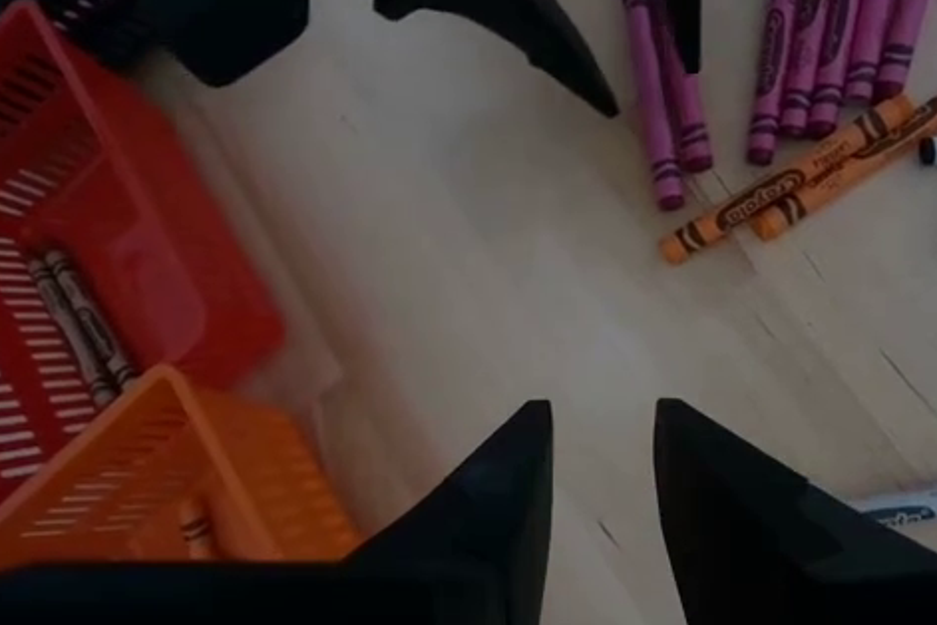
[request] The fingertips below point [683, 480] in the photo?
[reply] no
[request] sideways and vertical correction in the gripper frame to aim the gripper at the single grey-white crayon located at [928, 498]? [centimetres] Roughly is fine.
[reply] right by 10 centimetres, down by 6 centimetres
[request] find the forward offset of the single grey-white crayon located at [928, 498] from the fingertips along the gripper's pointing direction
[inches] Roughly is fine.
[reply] 2 inches
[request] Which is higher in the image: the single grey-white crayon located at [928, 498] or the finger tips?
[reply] the finger tips
